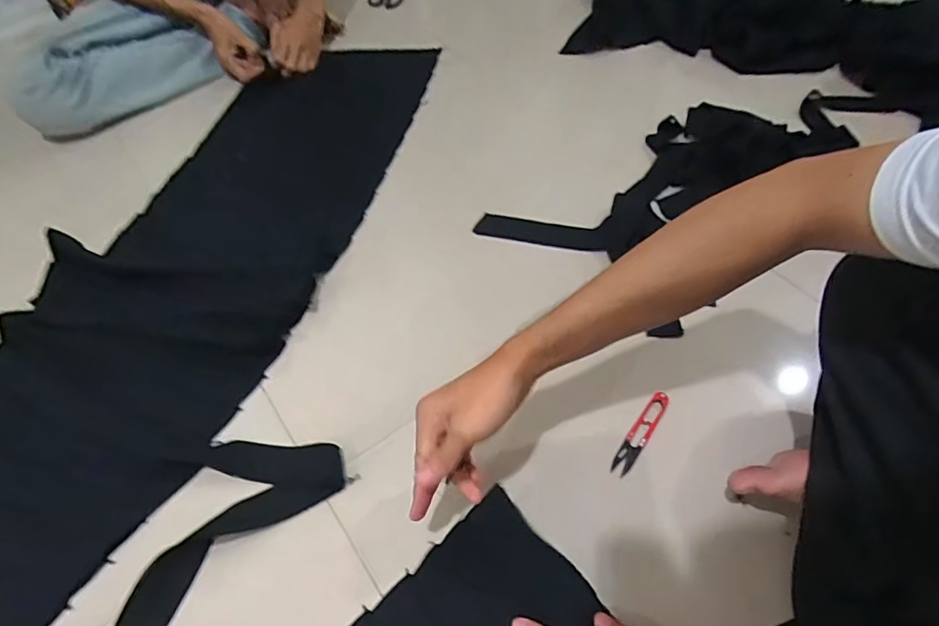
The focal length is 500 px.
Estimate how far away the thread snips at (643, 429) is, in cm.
53.5
